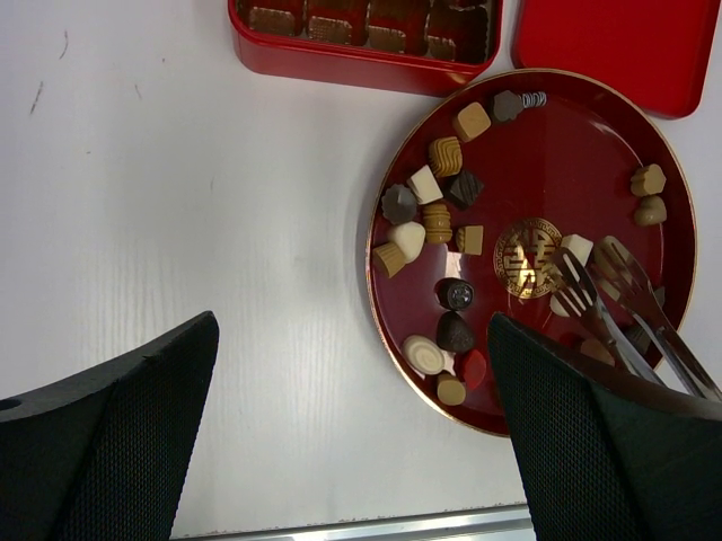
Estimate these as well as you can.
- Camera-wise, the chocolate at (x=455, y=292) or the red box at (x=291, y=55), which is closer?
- The red box
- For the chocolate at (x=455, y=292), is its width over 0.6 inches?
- Yep
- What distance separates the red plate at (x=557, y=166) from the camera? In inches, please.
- Approximately 15.0 inches
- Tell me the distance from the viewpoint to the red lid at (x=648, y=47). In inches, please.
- Approximately 15.5 inches
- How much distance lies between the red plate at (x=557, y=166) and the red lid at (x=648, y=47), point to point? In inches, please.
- Approximately 5.5 inches
